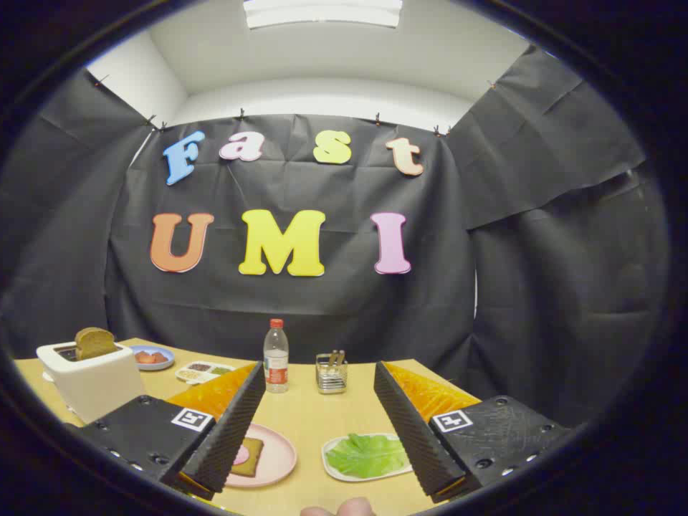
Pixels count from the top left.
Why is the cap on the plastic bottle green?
It's not green; the cap is red.
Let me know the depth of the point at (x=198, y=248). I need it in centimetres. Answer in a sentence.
The camera is 85.5 cm from the point at (x=198, y=248).
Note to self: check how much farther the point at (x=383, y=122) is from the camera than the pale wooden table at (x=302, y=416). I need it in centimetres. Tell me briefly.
Something like 74.4 cm.
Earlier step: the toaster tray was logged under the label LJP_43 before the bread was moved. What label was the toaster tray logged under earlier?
The toaster tray was logged under the label LJP_43.
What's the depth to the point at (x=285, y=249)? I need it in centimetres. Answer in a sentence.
I'd say 93.7 cm.
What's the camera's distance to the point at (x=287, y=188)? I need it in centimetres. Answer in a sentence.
Its depth is about 97.8 cm.
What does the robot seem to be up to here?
It seems to be preparing a simple breakfast or sandwich with toasted bread and toppings.
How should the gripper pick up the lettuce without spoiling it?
Pinch it gently by an edge and lift slowly so the leaf doesn't tear or get crushed.
